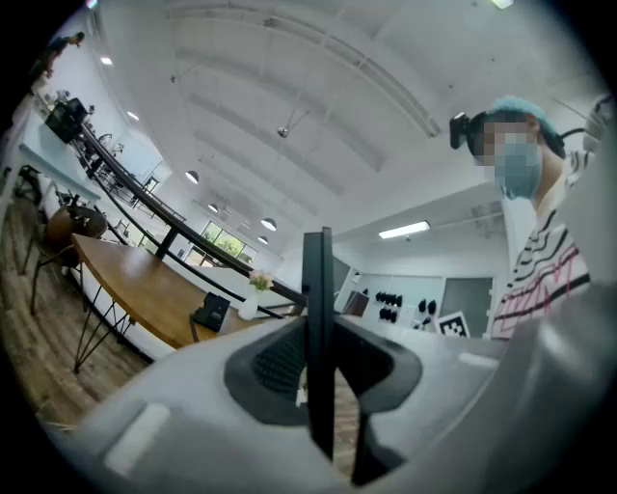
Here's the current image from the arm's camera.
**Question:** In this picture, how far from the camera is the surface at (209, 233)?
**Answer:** 5.88 meters

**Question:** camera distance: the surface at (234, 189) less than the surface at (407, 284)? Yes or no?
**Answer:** No

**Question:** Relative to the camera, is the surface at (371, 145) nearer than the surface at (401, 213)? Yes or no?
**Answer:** No

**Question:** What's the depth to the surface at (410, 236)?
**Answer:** 2.91 meters

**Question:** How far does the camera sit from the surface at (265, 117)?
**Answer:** 2.69 meters

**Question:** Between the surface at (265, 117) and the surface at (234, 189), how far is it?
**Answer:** 3.67 meters

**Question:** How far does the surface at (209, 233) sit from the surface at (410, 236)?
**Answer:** 7.54 meters

